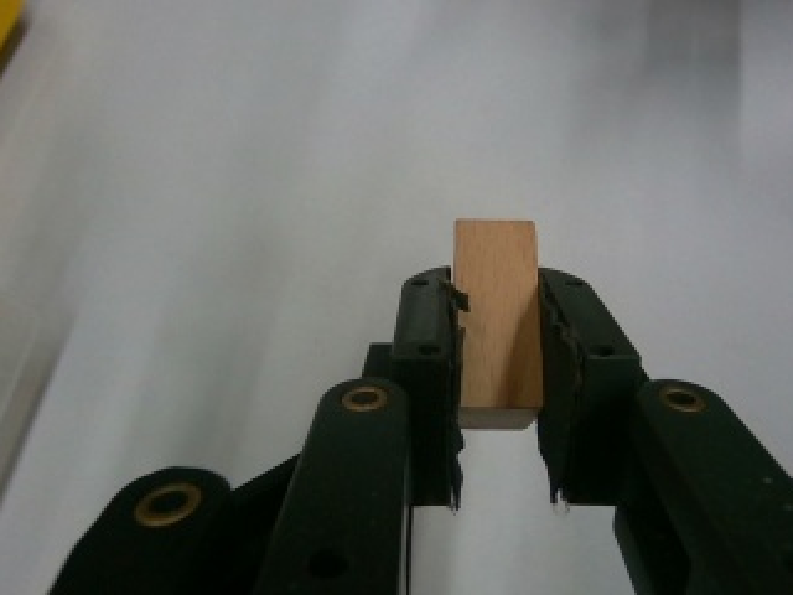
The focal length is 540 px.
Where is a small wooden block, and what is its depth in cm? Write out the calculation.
Location: (494, 308)
Edge pixels: (461, 324), (537, 322)
Size in the image = sqrt((537 - 461)^2 + (324 - 322)^2) = 76 px
Physical size: about 1.2 cm
Depth = focal length * physical size / size in the image = 540 * 1.2 / 76 = 8.5 cm
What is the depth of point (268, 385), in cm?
17.2
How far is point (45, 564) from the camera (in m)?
0.153
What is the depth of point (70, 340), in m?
0.177
